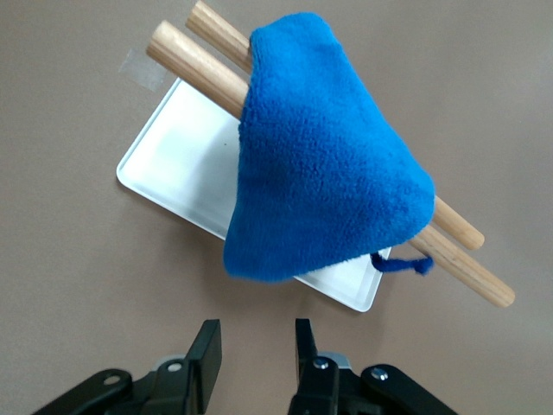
[request] How far laterally do the gripper fingers have to travel to be aligned with the towel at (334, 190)?
[a] left 3.5 centimetres [b] right 3.5 centimetres
[reply] b
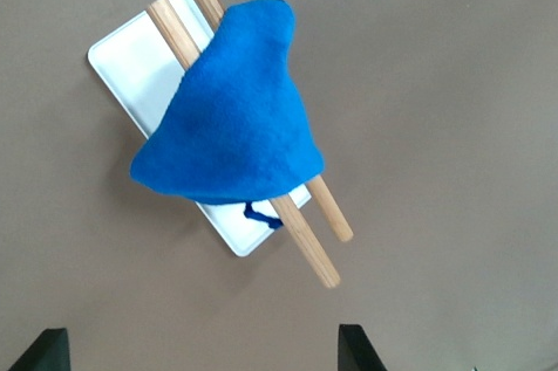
[request] How far laterally do the gripper fingers have to travel to be aligned with the towel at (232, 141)?
[reply] right 0.9 centimetres
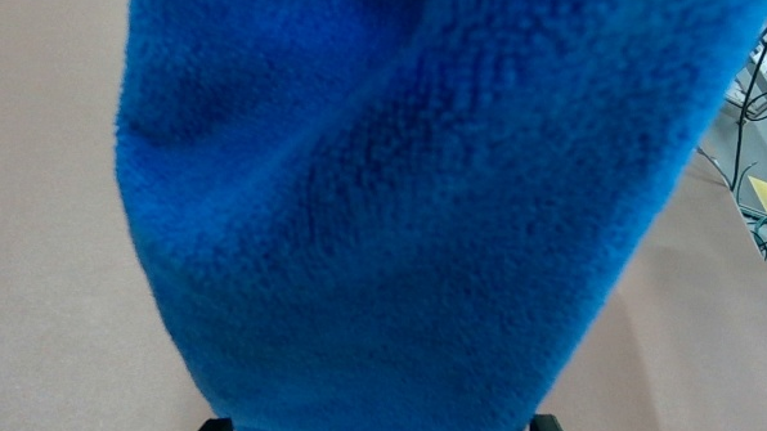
[request] How far laterally do the gripper fingers have to travel to be aligned with the towel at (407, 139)?
[reply] right 0.9 centimetres
